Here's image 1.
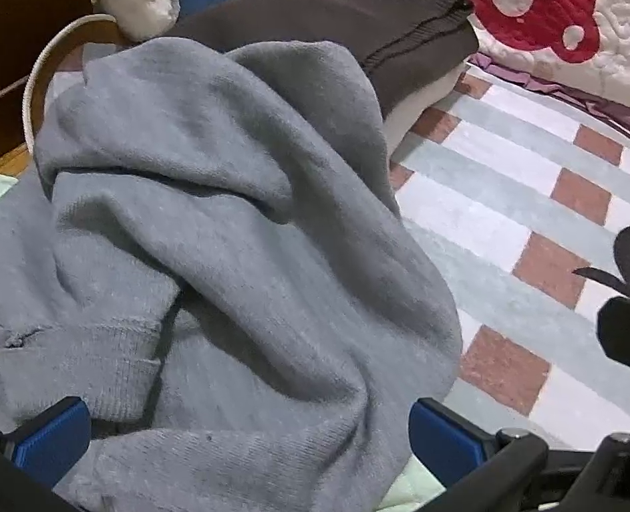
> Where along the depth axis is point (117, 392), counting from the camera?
24 cm.
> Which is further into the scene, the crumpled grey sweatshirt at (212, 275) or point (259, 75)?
Point (259, 75).
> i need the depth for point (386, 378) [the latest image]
30 cm.
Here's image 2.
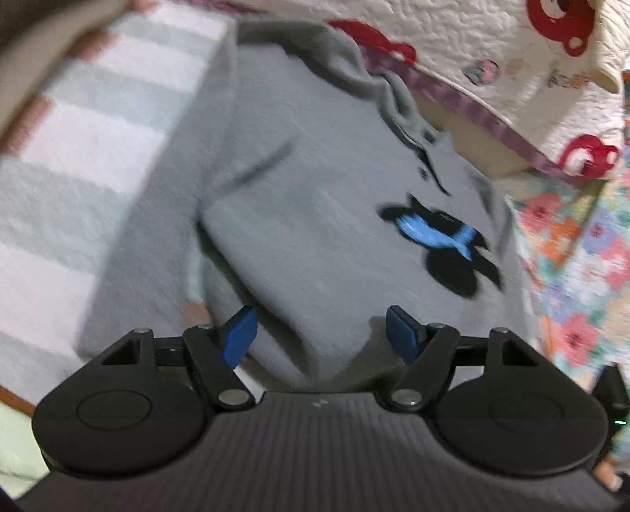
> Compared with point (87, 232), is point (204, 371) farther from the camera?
No.
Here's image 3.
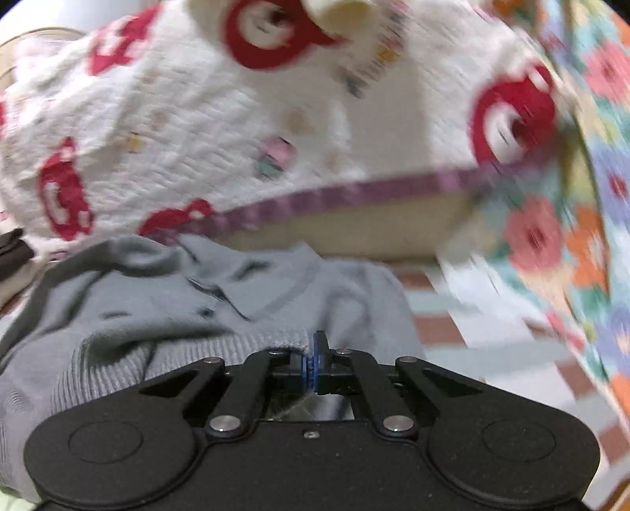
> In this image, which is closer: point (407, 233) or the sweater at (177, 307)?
The sweater at (177, 307).
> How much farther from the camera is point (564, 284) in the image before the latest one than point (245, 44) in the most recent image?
28 cm.
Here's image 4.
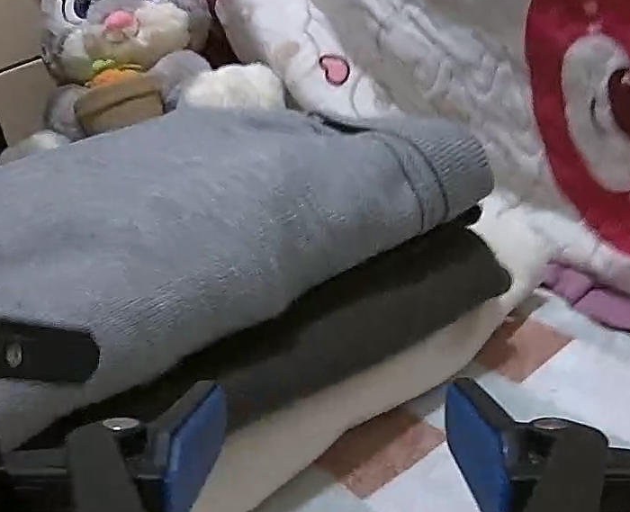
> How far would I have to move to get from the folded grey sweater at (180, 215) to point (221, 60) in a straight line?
52 cm.
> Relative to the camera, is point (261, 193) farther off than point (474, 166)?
No.
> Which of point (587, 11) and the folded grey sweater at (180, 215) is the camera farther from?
Point (587, 11).
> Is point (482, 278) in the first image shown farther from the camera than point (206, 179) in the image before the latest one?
No.
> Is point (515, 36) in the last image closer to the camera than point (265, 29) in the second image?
No.
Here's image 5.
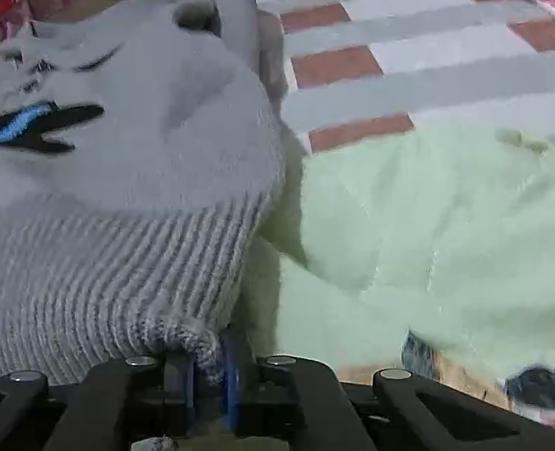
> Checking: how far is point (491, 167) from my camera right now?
21 cm.
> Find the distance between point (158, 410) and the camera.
9 cm.
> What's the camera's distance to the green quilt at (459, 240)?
19 cm.
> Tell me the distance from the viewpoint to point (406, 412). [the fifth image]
8 cm.
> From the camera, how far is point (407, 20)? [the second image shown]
37 cm.
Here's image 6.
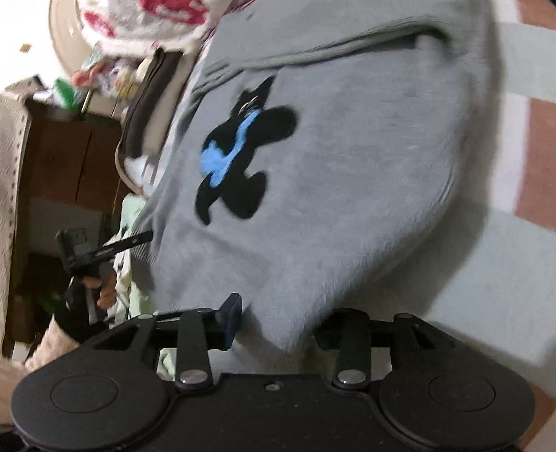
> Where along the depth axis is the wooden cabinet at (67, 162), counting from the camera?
83 cm.
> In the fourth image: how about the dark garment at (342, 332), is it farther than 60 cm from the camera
No.
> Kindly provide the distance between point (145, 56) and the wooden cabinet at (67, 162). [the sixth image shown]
54 cm.
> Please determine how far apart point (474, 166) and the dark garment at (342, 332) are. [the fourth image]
12 cm.
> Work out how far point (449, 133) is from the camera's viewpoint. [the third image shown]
40 cm.
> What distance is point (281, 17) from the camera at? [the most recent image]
25 cm.
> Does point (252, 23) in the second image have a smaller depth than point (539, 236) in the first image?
Yes.
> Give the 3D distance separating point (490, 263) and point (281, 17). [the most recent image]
32 cm.
